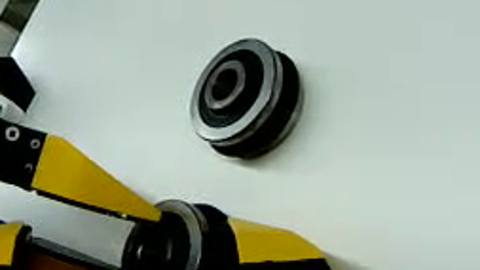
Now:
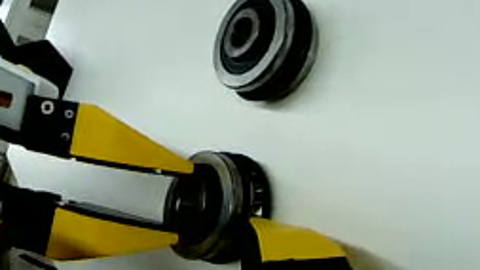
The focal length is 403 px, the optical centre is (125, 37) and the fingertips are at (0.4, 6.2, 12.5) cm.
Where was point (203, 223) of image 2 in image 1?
out of view
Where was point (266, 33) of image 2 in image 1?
[252, 89]
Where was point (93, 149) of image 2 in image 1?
[57, 184]
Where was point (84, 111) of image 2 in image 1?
[51, 143]
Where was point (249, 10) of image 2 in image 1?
[235, 62]
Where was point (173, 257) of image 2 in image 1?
out of view
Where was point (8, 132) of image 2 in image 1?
out of view
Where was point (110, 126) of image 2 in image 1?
[77, 162]
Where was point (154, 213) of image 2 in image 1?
[112, 258]
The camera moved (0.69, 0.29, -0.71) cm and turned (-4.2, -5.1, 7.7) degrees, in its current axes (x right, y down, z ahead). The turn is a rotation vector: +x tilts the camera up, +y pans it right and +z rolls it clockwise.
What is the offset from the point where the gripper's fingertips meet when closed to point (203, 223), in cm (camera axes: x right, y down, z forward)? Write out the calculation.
Same point in image 1: out of view, so can't triangulate
Depth ~ 12.5 cm
Right of the camera ~ 2.7 cm
Down from the camera ~ 6.3 cm
Offset = (right, down, depth) - fingertips = (2.7, 6.3, 12.5) - (0.4, 6.2, 12.5) = (2.3, 0.1, 0.0) cm
If I closed now, would that point be between the fingertips? maybe
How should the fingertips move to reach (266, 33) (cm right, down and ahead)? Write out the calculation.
Same point in image 1: (252, 89)
Lens distortion: small
With the camera's turn undone = (252, 89) rotated by (4.2, 5.1, -7.7) degrees = (296, 40)
Parallax in x = 296 - 266 = 30 px
Pixels from centre = 296 - 125 = 171 px
Depth = (focal length * move right - pixels from centre * move ahead) / parallax = (403 * 0.69 - 171 * (-0.71)) / 30 = (278.07 - (-121.41)) / 30 = 399.48 / 30 = 13.3 cm
Right of the camera ~ 4.9 cm
Down from the camera ~ -0.2 cm
Offset = (right, down, depth) - fingertips = (4.9, -0.2, 13.3) - (0.4, 6.2, 12.5) = (4.5, -6.4, 0.8) cm
If I closed now, would that point be between the fingertips? no
